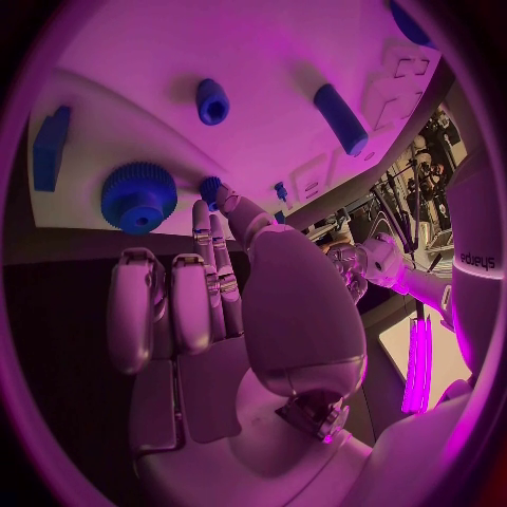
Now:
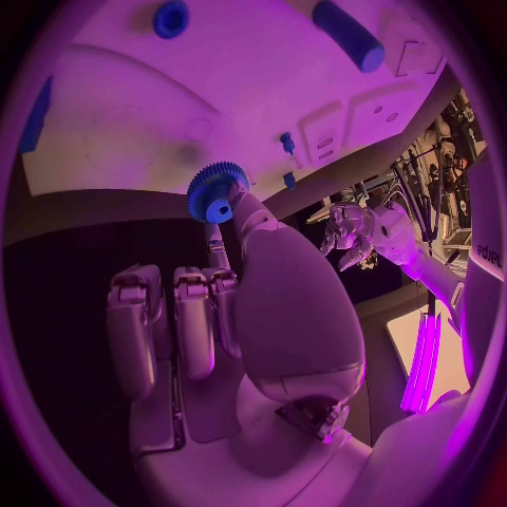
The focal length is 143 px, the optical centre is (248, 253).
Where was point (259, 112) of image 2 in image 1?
[259, 170]
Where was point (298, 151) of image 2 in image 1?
[289, 196]
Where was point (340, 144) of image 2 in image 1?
[324, 184]
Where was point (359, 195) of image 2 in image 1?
[341, 218]
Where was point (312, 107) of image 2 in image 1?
[303, 161]
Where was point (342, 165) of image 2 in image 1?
[326, 198]
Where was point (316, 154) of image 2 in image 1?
[304, 195]
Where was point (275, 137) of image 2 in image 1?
[270, 187]
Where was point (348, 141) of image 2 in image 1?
[330, 181]
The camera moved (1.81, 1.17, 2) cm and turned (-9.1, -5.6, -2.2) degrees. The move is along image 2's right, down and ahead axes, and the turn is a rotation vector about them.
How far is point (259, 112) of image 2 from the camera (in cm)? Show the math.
Match in image 1: (259, 170)
Lens distortion: too large to triangulate
Estimated depth ~ 10.4 cm
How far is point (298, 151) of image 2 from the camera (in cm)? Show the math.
Match in image 1: (289, 196)
Lens distortion: too large to triangulate
Estimated depth ~ 18.5 cm
